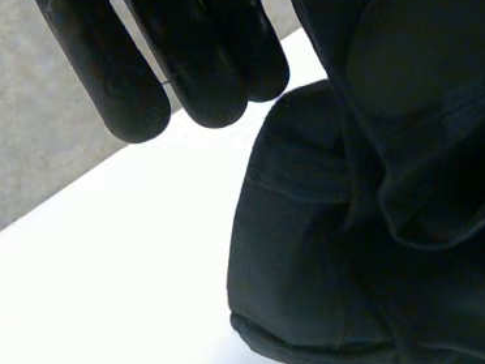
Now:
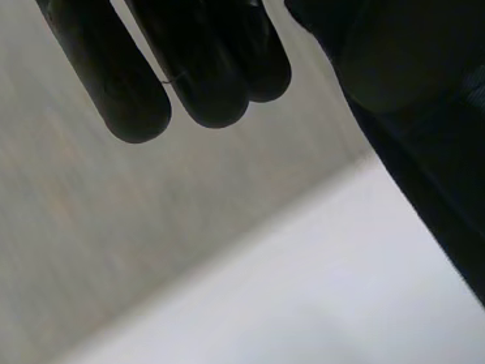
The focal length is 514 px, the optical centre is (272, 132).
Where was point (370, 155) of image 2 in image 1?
hidden
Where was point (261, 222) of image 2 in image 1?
[69, 172]
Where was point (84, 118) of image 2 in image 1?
out of view
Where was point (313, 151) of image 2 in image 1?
hidden
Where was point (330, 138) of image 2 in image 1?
hidden
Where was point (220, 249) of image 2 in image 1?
[32, 198]
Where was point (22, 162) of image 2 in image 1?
out of view
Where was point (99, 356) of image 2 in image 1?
out of view
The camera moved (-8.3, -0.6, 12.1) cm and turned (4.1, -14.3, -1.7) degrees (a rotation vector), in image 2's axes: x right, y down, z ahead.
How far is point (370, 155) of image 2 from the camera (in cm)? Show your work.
Same point in image 1: hidden, so can't triangulate
Depth ≈ 62.6 cm
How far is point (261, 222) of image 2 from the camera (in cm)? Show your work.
Same point in image 1: (69, 172)
Lens distortion: small
Without the rotation = (69, 172) rotated by (-4.1, 14.3, 1.7) degrees = (204, 202)
Parallax in x = 204 − 261 = -57 px
Pixels from centre = 204 − 272 = -68 px
Depth = (focal length × move right − pixels from centre × move ahead) ÷ parallax = (514 × (-8.3) − (-68) × 12.1) ÷ (-57) = (-4266.2 − (-822.8)) ÷ (-57) = -3443.4 ÷ (-57) = 60.4 cm
